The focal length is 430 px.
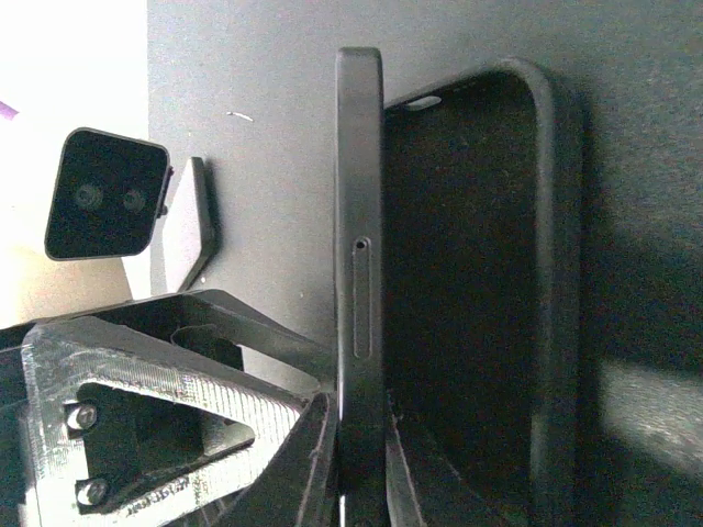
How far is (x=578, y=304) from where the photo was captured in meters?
0.081

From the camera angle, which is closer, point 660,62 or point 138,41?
point 660,62

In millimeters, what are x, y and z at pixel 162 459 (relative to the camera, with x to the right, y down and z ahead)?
(-64, 67, 147)

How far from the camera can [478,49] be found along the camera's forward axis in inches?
3.93

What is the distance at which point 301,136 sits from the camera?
0.176m

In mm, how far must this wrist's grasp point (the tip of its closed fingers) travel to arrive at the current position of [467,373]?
30

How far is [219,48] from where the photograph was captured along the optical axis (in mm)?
262

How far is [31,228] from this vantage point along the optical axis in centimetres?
13.4

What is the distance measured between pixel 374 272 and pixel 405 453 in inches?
1.14

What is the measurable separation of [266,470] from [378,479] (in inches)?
0.87

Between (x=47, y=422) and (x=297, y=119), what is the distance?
0.442ft

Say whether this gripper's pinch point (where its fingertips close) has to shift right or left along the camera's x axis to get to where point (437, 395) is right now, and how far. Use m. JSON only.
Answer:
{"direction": "right", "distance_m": 0.022}

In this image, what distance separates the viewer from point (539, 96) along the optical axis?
8.0cm

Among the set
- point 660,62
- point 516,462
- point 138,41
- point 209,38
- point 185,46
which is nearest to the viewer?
point 660,62

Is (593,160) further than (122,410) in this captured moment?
No

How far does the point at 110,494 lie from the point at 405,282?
0.103 m

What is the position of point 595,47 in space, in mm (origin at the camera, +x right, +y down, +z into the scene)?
(46, -40, 78)

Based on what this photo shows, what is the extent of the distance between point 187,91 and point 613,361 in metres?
0.345

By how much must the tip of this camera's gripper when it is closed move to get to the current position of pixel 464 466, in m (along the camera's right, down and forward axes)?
(0.027, 0.017, 0.012)

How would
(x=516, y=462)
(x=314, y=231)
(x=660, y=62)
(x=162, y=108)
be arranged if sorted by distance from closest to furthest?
1. (x=660, y=62)
2. (x=516, y=462)
3. (x=314, y=231)
4. (x=162, y=108)

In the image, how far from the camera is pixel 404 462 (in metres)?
0.063

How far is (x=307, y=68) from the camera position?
0.556 feet

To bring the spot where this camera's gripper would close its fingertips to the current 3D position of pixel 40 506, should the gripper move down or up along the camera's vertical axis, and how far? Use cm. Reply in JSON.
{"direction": "down", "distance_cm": 3.3}

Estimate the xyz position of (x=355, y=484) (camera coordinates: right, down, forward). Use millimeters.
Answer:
(1, 38, 74)

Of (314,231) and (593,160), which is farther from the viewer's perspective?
(314,231)

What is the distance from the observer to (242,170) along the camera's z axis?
0.774ft

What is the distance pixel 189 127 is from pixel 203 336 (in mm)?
224
